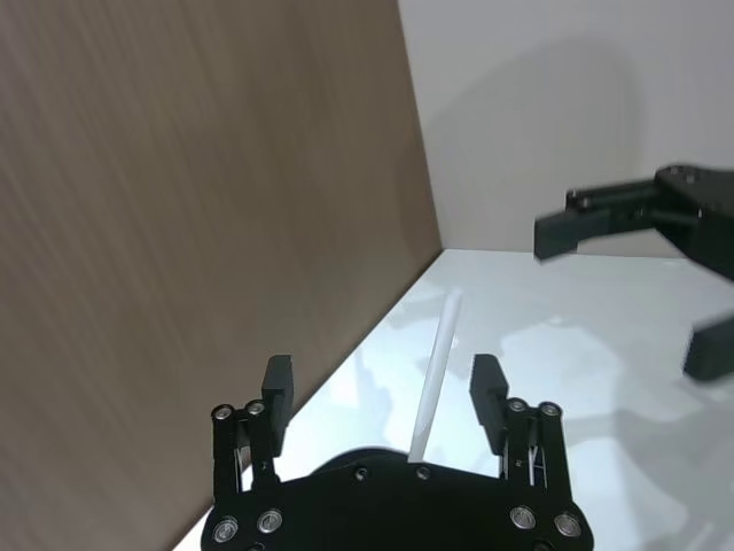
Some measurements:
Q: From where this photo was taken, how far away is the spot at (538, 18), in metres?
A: About 0.475 metres
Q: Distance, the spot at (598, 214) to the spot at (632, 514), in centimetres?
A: About 21.9 centimetres
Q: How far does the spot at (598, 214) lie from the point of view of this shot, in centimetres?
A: About 19.2 centimetres
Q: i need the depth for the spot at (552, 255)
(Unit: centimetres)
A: About 19.5 centimetres
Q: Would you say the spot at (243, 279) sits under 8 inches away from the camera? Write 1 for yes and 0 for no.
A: 0
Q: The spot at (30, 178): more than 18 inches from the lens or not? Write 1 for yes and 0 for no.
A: 0
